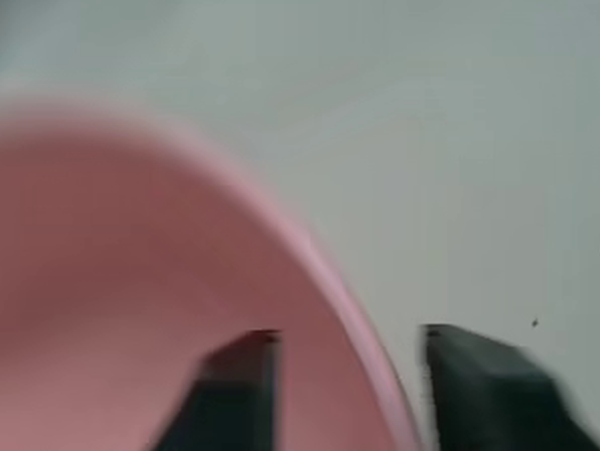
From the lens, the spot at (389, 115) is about 18.2 cm away.
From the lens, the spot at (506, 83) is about 17.3 cm away.
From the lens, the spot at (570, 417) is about 7.4 cm away.
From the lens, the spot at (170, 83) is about 21.4 cm away.
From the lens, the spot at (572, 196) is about 16.0 cm away.
